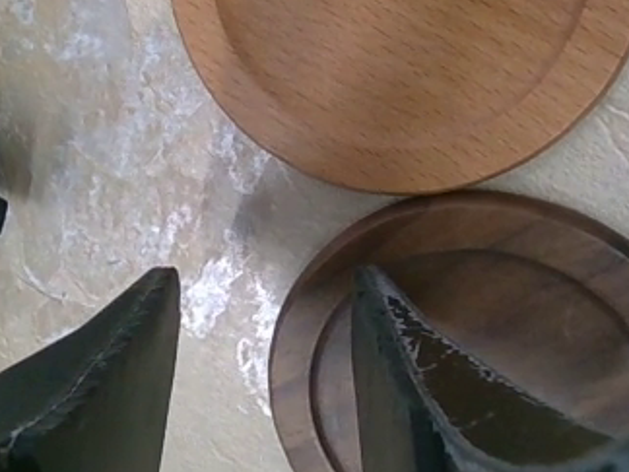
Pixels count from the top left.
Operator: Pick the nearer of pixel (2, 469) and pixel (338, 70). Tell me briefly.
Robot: Pixel (2, 469), it seems.
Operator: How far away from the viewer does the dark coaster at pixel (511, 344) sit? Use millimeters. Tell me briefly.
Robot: 149 millimetres.
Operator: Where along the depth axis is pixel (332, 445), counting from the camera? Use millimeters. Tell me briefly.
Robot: Depth: 169 millimetres.
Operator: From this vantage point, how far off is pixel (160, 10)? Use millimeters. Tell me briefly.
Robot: About 154 millimetres from the camera.
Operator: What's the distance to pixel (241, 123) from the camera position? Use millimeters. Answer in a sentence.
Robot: It's roughly 151 millimetres from the lens.
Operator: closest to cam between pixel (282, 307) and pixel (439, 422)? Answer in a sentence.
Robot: Pixel (439, 422) is closer to the camera.
